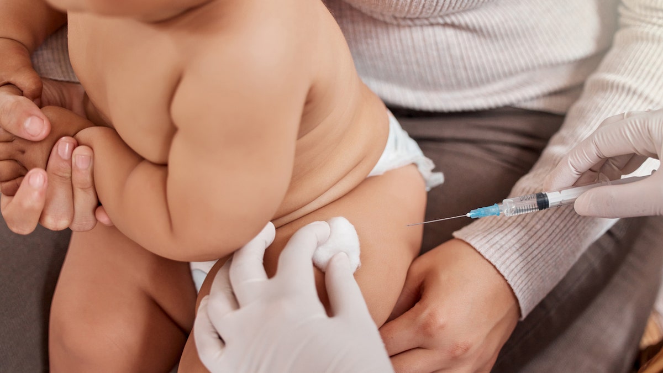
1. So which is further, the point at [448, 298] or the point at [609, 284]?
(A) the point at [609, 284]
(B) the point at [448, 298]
A
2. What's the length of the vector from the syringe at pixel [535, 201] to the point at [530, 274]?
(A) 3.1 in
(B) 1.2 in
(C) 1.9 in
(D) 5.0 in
C
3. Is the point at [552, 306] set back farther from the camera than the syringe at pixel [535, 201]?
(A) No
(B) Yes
B
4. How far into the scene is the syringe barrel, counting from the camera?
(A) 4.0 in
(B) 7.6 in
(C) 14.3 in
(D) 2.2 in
C
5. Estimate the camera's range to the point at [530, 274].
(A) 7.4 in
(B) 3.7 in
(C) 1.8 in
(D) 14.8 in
D
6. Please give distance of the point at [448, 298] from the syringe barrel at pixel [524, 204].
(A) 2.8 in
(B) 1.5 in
A
